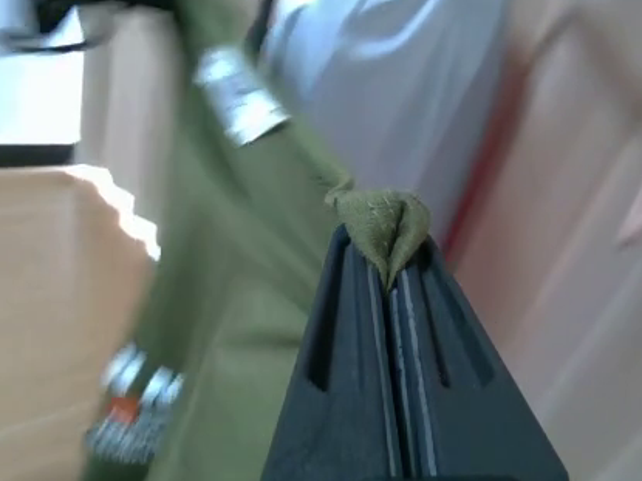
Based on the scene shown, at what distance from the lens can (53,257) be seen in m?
1.394

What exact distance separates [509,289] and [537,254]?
0.217ft

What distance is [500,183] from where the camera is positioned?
0.657m

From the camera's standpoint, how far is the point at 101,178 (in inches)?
64.82

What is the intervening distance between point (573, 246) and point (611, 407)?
0.202m

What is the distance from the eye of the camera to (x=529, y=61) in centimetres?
60.0

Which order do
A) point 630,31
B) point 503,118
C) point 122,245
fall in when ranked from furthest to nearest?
point 122,245, point 503,118, point 630,31

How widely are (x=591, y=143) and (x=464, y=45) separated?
18.8cm

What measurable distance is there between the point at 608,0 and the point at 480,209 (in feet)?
0.918

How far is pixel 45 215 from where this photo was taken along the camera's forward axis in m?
1.529

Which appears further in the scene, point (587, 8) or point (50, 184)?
point (50, 184)

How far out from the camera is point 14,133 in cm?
172.9

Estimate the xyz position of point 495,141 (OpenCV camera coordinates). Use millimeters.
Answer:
(228, -129, 649)

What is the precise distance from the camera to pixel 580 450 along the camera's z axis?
0.626 m

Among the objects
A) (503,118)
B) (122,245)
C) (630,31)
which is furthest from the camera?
(122,245)

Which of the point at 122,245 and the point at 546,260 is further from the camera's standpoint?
the point at 122,245

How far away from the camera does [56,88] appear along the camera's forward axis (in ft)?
5.598

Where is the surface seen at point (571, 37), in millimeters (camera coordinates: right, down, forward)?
(285, -230, 562)

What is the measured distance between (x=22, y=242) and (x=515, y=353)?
132.7cm

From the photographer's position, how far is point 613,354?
22.72 inches

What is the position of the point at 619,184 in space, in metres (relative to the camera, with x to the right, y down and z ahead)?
(0.335, -0.063, 0.549)

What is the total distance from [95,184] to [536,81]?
144.6 cm
